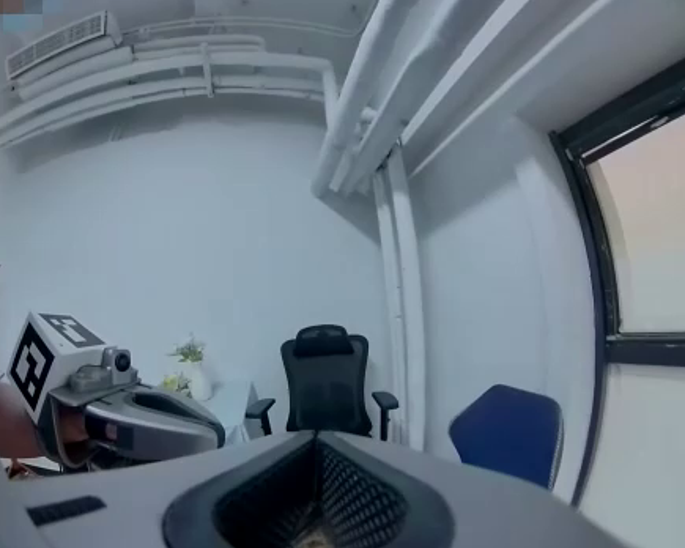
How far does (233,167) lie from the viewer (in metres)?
1.59

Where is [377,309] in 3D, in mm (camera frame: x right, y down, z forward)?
(248, 246, 1671)

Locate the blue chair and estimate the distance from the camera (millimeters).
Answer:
[507,433], 564 millimeters

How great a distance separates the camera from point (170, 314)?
4.101ft

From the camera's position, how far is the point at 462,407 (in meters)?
1.03

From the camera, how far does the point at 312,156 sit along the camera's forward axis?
179.7 centimetres

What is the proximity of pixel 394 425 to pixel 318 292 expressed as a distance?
959 millimetres

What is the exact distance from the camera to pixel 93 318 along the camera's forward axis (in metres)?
1.07

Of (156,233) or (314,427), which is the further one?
(156,233)

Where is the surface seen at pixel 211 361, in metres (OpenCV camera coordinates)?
(-0.805, 0.523, 1.258)

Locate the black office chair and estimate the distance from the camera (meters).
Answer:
[323,380], 1.256 meters

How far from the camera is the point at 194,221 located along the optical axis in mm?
1426

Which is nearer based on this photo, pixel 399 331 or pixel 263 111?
pixel 399 331

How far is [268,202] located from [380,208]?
0.76 meters

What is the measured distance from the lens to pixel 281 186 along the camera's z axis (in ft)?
5.46

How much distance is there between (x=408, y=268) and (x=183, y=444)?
3.831 feet

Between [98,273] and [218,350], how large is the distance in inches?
40.68

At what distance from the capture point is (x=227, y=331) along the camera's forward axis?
1.33 metres
